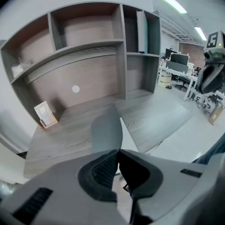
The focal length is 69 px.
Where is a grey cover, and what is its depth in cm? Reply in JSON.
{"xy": [107, 130], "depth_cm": 28.8}
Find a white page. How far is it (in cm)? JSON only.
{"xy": [129, 140], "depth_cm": 24.6}
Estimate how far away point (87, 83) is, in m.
0.413
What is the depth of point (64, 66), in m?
0.291
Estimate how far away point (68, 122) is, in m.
0.345
